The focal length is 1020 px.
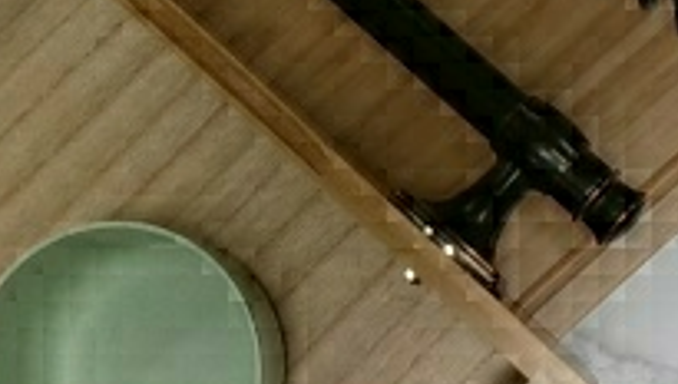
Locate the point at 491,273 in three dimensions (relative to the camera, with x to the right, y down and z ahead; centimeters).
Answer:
(5.1, 2.7, 33.9)

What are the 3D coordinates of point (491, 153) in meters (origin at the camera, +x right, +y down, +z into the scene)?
(0.065, -0.016, 0.433)

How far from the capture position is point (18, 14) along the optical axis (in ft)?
1.547

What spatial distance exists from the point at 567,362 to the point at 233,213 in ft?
0.566

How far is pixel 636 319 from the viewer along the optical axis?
1.414 feet

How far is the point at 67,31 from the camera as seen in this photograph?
465mm

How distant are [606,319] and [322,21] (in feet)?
0.594

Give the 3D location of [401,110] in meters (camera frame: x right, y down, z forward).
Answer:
(0.027, -0.035, 0.443)

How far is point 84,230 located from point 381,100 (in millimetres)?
134

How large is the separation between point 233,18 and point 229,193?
3.20 inches

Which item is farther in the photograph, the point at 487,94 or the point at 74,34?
the point at 74,34

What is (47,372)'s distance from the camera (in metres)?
0.438

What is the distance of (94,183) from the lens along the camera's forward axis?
1.495 feet

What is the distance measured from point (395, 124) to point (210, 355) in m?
0.124

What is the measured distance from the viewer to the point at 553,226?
1.391 feet

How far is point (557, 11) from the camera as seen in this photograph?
0.434m

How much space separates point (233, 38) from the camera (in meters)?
0.464

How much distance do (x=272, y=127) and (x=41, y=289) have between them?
13.2 centimetres

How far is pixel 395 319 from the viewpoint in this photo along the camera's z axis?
1.384ft
